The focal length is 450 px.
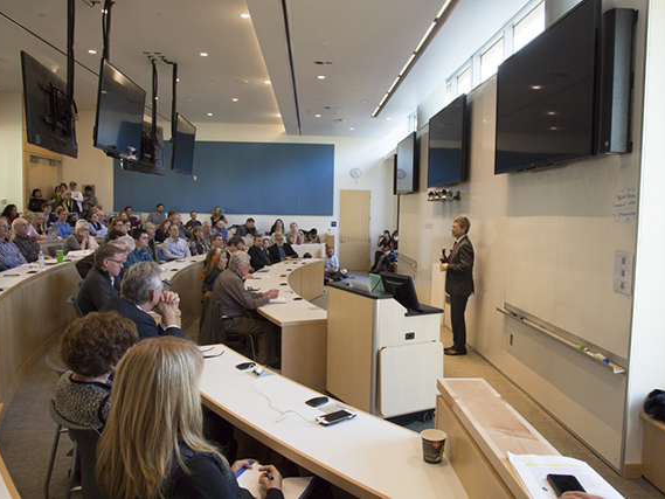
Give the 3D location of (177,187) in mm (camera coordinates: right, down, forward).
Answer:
(-4533, -1810, 13358)

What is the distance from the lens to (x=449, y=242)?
6.62 metres

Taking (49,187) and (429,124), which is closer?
(429,124)

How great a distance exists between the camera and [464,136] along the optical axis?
5.68m

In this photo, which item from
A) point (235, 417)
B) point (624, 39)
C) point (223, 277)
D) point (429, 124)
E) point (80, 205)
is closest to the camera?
point (235, 417)

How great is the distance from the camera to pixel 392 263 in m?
11.3

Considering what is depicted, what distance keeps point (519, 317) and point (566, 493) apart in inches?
135

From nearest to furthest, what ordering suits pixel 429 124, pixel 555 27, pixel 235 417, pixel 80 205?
pixel 235 417 < pixel 555 27 < pixel 429 124 < pixel 80 205

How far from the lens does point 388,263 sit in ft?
37.4

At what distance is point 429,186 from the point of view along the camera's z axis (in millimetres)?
7143

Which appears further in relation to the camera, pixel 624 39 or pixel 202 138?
pixel 202 138

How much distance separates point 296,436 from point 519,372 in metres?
3.12

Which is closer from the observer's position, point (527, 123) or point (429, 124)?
point (527, 123)

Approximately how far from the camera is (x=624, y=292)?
9.28 feet

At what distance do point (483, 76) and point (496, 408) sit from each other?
17.7 feet

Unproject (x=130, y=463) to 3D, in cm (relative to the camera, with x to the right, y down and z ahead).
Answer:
(-56, 59, 126)

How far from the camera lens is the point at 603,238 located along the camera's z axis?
3.06 m

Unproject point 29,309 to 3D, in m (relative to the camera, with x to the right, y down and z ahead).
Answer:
(-3.07, 0.61, 4.68)

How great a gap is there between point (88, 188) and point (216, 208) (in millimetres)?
3657

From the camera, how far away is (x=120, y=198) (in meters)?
13.3

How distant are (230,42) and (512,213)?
15.0ft

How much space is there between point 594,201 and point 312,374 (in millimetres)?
2632

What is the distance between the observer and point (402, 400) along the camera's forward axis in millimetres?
3344
